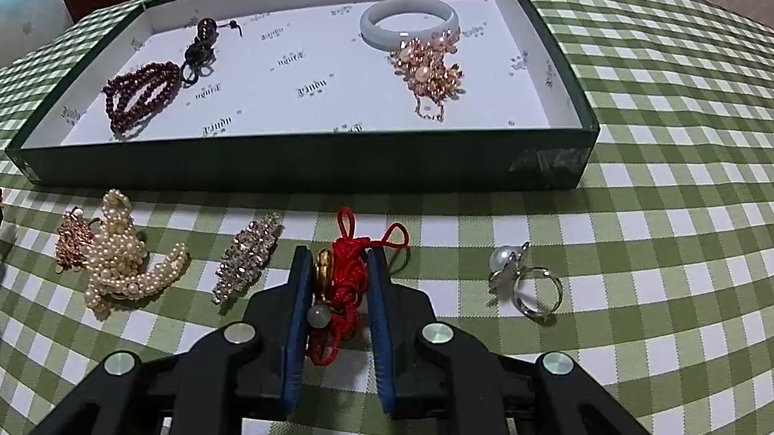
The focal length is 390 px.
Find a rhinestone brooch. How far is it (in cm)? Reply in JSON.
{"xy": [249, 254], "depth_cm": 14.9}
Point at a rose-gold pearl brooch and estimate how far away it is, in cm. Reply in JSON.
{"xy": [427, 73], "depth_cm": 20.4}
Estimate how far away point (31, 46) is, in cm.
187.5
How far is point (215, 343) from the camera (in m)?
0.068
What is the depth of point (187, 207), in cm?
18.0
